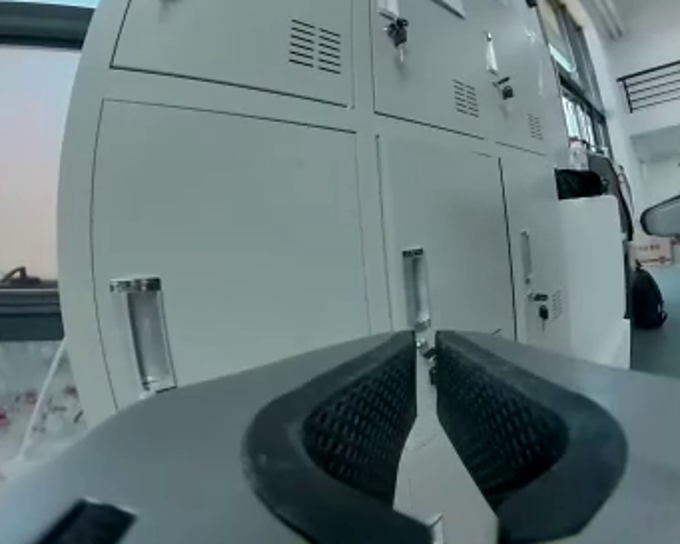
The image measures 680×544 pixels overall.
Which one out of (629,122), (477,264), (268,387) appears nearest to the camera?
(268,387)

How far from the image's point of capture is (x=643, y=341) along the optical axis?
1454mm

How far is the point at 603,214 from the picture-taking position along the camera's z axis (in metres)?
0.713

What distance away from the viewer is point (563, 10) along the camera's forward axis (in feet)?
9.295

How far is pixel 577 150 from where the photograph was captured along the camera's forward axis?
0.789 meters

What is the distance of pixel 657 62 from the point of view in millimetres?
2616

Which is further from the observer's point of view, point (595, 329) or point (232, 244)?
point (595, 329)

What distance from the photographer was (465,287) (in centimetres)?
44.8

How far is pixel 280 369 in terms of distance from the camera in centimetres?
9.7

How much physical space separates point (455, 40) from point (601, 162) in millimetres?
2199

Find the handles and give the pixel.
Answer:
(144, 333)

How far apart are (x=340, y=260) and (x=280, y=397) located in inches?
10.48

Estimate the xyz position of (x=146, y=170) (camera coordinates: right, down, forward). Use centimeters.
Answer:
(-17.4, -7.8, 24.7)

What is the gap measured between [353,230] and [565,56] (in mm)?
4623

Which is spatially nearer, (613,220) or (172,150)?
(172,150)

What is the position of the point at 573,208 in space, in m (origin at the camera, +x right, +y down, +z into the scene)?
(0.625, -0.145, 0.645)

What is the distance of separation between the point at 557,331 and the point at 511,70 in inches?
26.41

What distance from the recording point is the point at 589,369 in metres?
0.064
